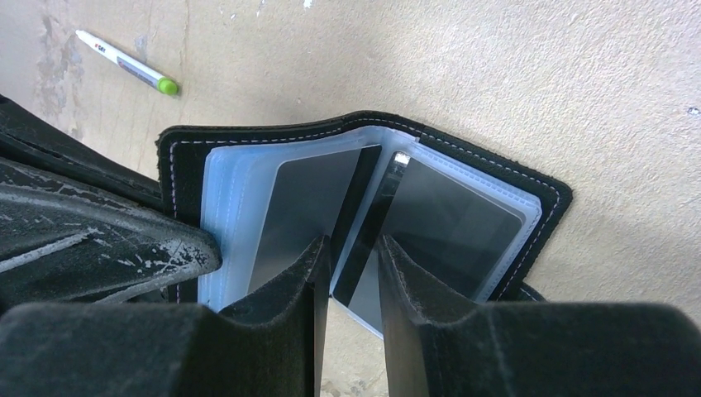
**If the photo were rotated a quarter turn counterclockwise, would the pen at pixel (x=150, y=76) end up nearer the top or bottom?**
Bottom.

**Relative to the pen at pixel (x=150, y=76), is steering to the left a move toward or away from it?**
Toward.

